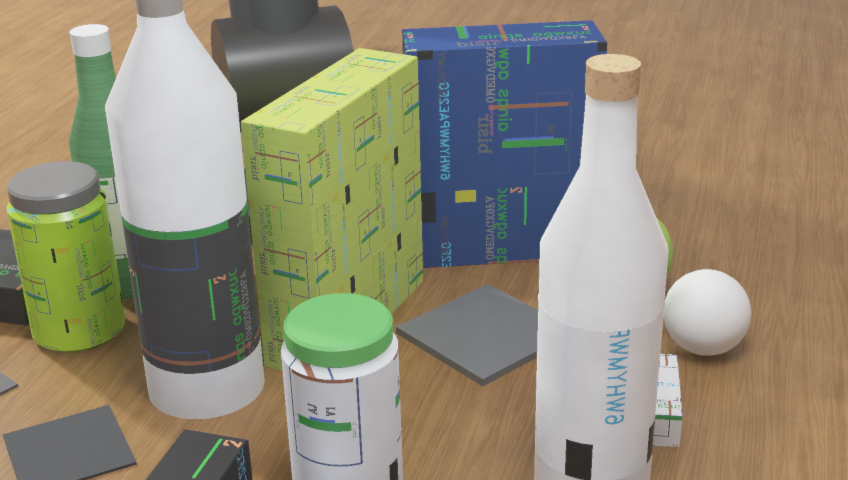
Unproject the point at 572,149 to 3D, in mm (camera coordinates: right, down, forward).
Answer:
(127, -78, 1058)

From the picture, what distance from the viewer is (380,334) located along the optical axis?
29.20 inches

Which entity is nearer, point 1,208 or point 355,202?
point 355,202

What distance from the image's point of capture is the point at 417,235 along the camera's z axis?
1.047 meters

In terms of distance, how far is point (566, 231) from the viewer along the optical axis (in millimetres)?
713

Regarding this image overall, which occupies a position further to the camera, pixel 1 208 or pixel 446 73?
pixel 1 208

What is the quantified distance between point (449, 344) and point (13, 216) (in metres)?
0.349

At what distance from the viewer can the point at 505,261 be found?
1.103 m

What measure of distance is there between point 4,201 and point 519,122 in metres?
0.545

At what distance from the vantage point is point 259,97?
3.529 feet

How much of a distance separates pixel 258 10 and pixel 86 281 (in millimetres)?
286

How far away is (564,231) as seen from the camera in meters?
0.714

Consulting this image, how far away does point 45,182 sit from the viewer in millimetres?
945

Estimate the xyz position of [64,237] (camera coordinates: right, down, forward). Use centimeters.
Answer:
(-27.3, -0.2, 93.6)

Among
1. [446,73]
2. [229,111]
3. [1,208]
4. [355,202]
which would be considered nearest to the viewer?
[229,111]

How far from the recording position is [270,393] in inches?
36.72

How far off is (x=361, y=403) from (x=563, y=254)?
0.501ft
